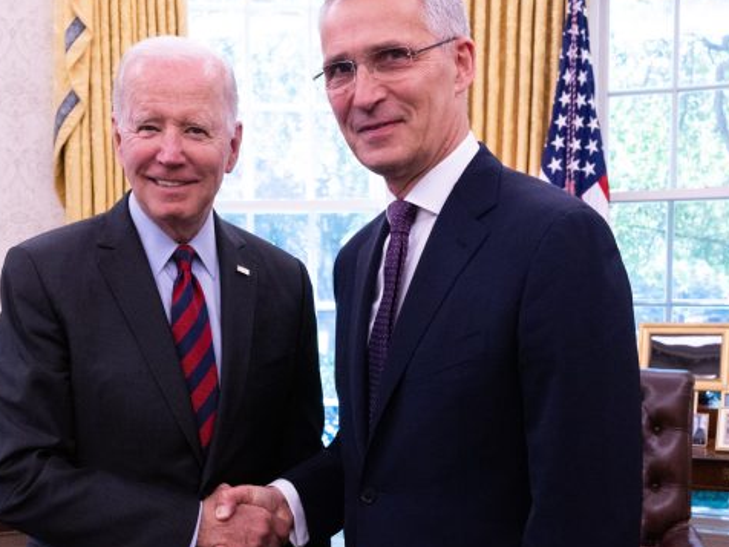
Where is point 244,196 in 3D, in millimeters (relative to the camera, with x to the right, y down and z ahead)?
(-749, -477, 5249)

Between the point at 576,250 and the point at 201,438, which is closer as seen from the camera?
the point at 576,250

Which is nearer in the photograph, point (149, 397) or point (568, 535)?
point (568, 535)

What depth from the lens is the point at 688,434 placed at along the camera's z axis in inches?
135

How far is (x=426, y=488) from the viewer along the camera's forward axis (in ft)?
4.38

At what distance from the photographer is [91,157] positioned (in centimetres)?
469

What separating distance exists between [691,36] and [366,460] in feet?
14.7

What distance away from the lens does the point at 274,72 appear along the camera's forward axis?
5250 millimetres

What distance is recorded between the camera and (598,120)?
16.2ft

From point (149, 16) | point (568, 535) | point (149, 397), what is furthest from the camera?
point (149, 16)

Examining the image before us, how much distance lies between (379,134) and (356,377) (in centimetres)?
42

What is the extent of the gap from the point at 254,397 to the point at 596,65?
4.26 metres

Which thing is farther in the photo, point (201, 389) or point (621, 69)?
point (621, 69)

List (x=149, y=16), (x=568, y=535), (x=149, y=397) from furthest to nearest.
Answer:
(x=149, y=16) → (x=149, y=397) → (x=568, y=535)

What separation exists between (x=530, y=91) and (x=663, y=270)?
133 cm

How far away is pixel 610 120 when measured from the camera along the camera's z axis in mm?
5285

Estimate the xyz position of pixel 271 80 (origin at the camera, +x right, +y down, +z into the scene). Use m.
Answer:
(-0.58, -1.20, 5.25)

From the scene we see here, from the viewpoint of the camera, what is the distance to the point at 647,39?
205 inches

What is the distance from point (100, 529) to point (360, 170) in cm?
409

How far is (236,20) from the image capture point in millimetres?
5184

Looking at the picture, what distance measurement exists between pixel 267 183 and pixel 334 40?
3.85 metres

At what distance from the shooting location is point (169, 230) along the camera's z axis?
1.60 m

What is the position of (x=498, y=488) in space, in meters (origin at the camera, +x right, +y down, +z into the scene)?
(0.20, 0.32, 1.31)
